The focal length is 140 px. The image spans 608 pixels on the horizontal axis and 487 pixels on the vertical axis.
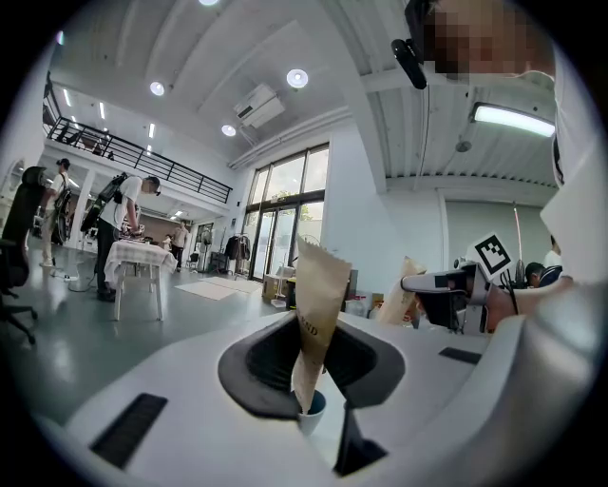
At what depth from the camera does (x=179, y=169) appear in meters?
3.68

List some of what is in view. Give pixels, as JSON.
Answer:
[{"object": "cup", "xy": [313, 412]}]

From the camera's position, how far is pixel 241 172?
5.37 metres

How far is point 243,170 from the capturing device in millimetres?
5311

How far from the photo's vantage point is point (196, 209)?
15.916ft

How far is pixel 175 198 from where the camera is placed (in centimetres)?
364.5

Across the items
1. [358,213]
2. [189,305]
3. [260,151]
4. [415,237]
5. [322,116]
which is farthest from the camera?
[260,151]

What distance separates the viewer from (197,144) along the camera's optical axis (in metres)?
3.99

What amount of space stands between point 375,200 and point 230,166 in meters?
5.82

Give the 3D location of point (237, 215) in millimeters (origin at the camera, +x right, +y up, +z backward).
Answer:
(-2337, 960, -4778)

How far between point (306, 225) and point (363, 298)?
231.4 cm

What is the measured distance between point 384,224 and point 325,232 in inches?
45.38

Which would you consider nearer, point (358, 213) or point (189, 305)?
point (189, 305)

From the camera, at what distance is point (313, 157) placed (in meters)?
3.89

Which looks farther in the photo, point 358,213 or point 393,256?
point 358,213

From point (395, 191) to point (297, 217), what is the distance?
7.719 ft

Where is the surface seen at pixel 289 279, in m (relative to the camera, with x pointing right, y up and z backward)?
(-0.252, -0.636, -2.425)

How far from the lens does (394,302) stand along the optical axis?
213 millimetres
